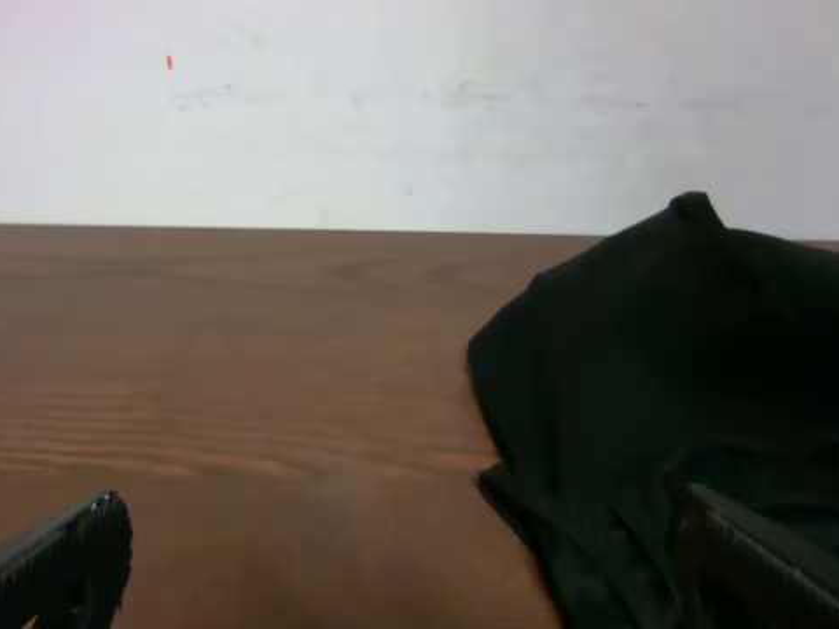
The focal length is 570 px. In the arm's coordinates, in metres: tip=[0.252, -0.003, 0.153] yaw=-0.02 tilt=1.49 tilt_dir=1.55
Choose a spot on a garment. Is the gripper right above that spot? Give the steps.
Garment: pixel (700, 402)
Where the gripper would land: below the image
Error right in the image ~ 0.214 m
Error up in the image ~ 0.225 m
Image right, in the arm's axes = (cos(yaw), sin(yaw)) = (cos(-0.02), sin(-0.02)) = (1.000, -0.020)
Image up, in the arm's axes = (-sin(yaw), cos(yaw)) = (0.020, 1.000)
Move = error right * image right + error up * image up = 0.214 * (1.000, -0.020) + 0.225 * (0.020, 1.000) = (0.218, 0.221) m
New position = tip + move = (0.252, -0.003) + (0.218, 0.221) = (0.470, 0.218) m
Distance to move = sqrt(0.218**2 + 0.221**2) = 0.310 m
Lined up (within 0.02 m)? 0.310 >= 0.02, so no
